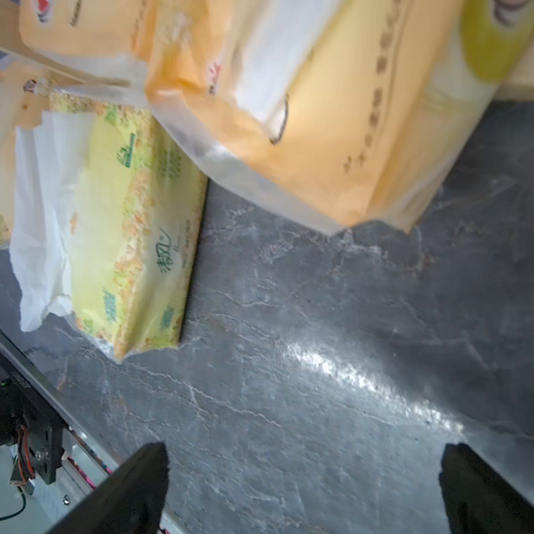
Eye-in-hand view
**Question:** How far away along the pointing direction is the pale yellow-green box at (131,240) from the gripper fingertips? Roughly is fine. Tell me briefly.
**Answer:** 9cm ahead.

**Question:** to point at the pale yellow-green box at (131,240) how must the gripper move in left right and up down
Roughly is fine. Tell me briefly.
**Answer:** Needs 8cm left and 3cm up to point at the pale yellow-green box at (131,240).

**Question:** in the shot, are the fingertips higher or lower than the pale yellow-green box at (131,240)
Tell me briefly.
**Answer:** In the shot, the fingertips appear lower than the pale yellow-green box at (131,240).

